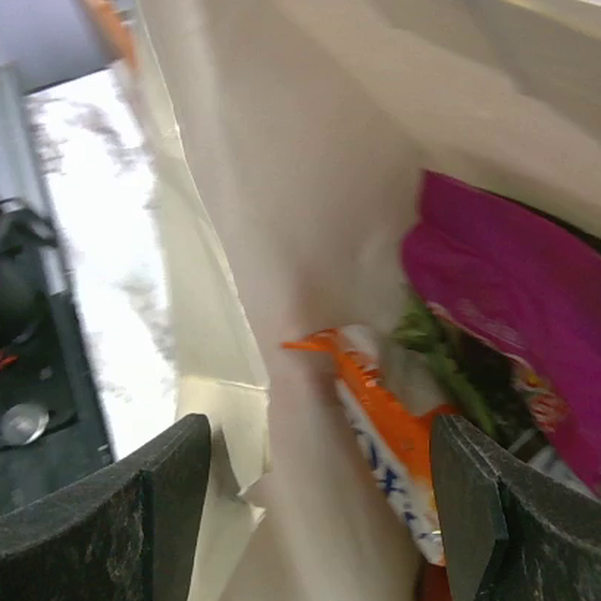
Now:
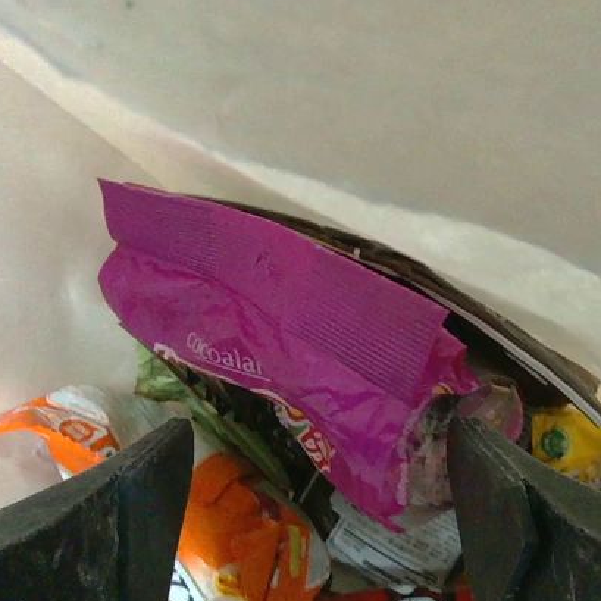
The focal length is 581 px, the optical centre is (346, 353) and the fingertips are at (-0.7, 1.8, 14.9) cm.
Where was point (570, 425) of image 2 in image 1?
out of view
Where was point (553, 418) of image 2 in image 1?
out of view
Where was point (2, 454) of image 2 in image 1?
[302, 367]
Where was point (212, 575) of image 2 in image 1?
[428, 492]
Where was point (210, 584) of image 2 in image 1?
[426, 498]
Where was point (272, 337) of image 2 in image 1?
[536, 316]
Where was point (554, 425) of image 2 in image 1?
out of view
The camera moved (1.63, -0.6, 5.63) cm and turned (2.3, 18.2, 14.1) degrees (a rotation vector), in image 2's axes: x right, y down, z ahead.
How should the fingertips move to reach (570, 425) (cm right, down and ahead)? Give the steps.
Match in image 1: out of view, so can't triangulate
Estimated depth ≈ 26.3 cm
Right of the camera = (x - centre x) * depth / focal length = (570 - 346) * 26.3 / 581 = 10.1 cm
Down from the camera = (y - centre y) * depth / focal length = (425 - 353) * 26.3 / 581 = 3.3 cm
From the fingertips = (right, down, depth) - fingertips = (10.1, 3.3, 26.3) - (-0.7, 1.8, 14.9) = (10.8, 1.5, 11.4) cm
Between the fingers? no
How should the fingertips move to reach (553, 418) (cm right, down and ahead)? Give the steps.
Match in image 1: out of view, so can't triangulate
Estimated depth ≈ 26.5 cm
Right of the camera = (x - centre x) * depth / focal length = (553 - 346) * 26.5 / 581 = 9.4 cm
Down from the camera = (y - centre y) * depth / focal length = (418 - 353) * 26.5 / 581 = 3.0 cm
From the fingertips = (right, down, depth) - fingertips = (9.4, 3.0, 26.5) - (-0.7, 1.8, 14.9) = (10.1, 1.2, 11.6) cm
Between the fingers? no
